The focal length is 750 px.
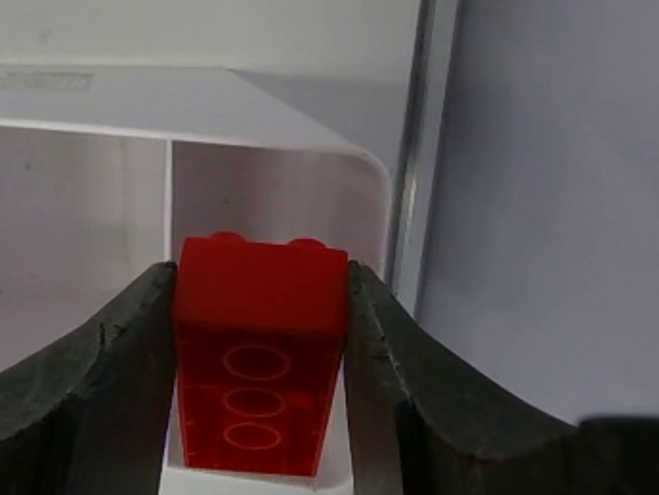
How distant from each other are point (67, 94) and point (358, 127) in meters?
0.14

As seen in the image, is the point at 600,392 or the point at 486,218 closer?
the point at 600,392

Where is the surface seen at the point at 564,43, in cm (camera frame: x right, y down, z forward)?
(8.9, -7.8, 28.4)

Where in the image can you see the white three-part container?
(44, 85)

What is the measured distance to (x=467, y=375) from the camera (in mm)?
93

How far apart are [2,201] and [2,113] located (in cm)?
10.1

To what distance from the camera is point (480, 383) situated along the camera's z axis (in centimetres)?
9.0

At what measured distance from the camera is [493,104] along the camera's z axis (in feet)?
1.08

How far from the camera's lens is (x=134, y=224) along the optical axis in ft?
0.96

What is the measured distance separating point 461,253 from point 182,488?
171 millimetres

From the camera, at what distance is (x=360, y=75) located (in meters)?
0.31

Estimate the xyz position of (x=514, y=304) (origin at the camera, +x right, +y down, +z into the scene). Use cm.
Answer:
(7.8, 2.4, 32.5)

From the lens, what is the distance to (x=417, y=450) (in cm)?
6.7

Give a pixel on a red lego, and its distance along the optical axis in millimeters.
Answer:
(256, 373), 147 millimeters

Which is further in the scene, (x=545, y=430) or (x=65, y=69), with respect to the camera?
(x=65, y=69)

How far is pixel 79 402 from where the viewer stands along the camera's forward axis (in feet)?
0.27

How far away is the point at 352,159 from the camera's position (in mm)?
185

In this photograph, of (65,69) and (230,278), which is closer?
(230,278)

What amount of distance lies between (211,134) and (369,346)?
0.289ft
